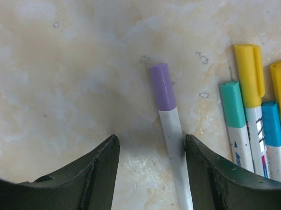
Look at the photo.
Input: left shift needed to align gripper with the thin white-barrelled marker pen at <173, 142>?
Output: No.
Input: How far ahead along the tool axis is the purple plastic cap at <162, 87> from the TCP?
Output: About 0.7in.
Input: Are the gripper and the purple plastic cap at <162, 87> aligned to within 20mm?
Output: No.
